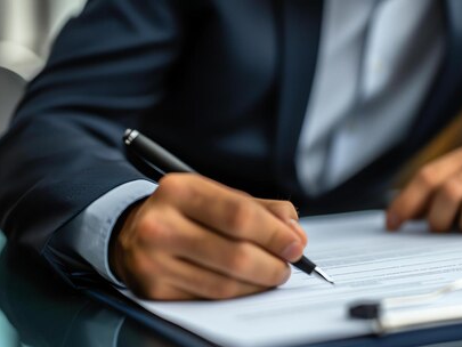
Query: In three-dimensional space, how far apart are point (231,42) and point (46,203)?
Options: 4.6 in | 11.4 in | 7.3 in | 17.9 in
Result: 11.4 in
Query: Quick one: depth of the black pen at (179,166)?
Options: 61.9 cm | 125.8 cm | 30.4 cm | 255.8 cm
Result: 61.9 cm
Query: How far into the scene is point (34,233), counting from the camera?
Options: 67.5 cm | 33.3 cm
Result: 67.5 cm
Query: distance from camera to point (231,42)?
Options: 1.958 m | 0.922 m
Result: 0.922 m
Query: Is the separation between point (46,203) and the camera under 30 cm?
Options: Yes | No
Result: No
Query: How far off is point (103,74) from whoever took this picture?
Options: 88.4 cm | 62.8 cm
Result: 88.4 cm
